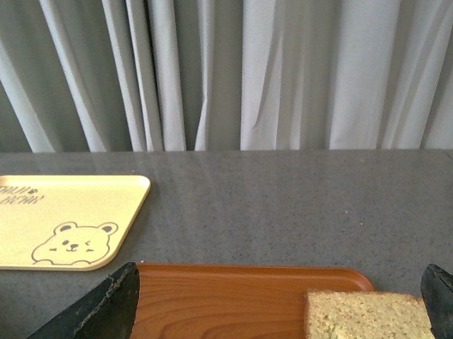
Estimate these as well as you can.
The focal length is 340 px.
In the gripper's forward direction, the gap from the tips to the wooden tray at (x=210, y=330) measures 16.0 cm.
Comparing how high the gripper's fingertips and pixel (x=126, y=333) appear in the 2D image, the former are higher.
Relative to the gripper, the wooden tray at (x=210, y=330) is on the left.
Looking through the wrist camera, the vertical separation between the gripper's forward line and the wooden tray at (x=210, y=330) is 22.7 cm down.
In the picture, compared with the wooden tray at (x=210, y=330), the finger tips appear higher.
